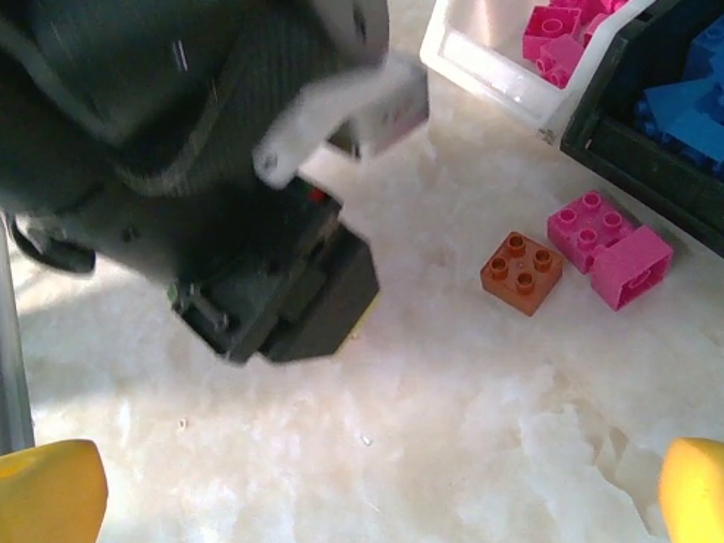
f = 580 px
How far away from the viewer does the duller black tray at (661, 195) sit in cm?
Answer:
About 28.0 cm.
Which is farther out, the surface at (65, 405) or the surface at (237, 322)?
Answer:
The surface at (65, 405).
For this photo, is the white tray at (491, 22) or the surface at (132, 65) closer to the camera?
Answer:
The surface at (132, 65).
Give the depth of the surface at (538, 170) relative to the camera. Use cm.
Answer:
About 34.8 cm.
I need to know which of the surface at (154, 234) and the surface at (432, 373) is farther from the camera.
Answer:
The surface at (432, 373).
What's the range from the camera to the surface at (263, 542) in cm?
Answer:
About 28.7 cm.
